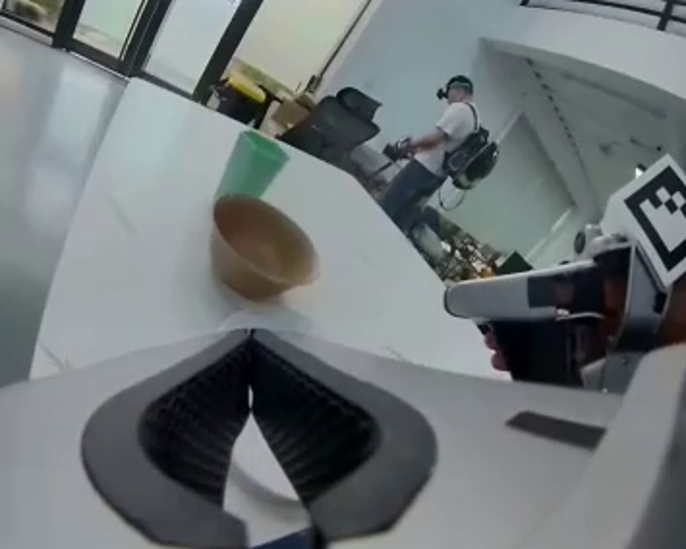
Verify: the surface at (497, 219) has smaller depth from the camera than the surface at (431, 258). Reply YES or NO.
NO.
Find the distance between the surface at (453, 4) and the camera. Use centimeters. A rough figure will do. Tell me briefly.
Close to 213 cm.
Which one is more distant from the lens: the surface at (242, 89) or the surface at (33, 161)? Tell me briefly.
The surface at (242, 89).
